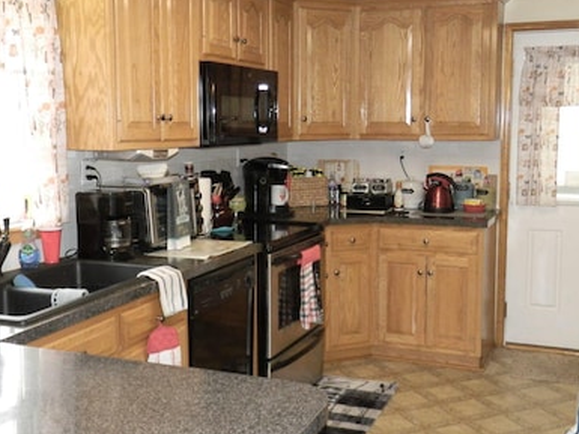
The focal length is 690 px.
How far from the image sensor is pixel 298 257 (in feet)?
12.3

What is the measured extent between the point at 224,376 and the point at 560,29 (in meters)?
3.71

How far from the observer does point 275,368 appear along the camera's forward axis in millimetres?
3579

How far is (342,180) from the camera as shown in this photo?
4.96 metres

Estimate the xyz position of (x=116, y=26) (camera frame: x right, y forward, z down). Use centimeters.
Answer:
(-70, 282, -77)

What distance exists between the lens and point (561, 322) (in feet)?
15.0

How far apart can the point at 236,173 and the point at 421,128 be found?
4.05ft

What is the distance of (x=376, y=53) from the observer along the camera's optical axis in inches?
178

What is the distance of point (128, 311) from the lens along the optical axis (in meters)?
2.52

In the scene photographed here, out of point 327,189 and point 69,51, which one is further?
point 327,189

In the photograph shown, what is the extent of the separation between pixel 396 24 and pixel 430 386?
89.6 inches

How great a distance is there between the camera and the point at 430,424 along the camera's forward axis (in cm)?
349

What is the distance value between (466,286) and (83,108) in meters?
2.46

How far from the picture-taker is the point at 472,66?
4298mm

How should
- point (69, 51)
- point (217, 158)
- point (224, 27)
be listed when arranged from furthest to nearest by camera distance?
point (217, 158), point (224, 27), point (69, 51)

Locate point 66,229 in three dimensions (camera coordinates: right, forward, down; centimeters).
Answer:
(-98, 312, 5)

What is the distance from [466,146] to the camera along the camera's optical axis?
4642 millimetres

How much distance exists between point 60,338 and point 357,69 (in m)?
2.98

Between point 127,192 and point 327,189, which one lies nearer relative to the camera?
point 127,192

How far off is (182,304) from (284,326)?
3.37 ft

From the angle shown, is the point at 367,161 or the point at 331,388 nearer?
the point at 331,388

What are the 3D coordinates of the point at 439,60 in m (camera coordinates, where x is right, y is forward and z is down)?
(0.96, 4.38, -1.00)

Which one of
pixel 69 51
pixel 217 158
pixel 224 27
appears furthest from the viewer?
pixel 217 158
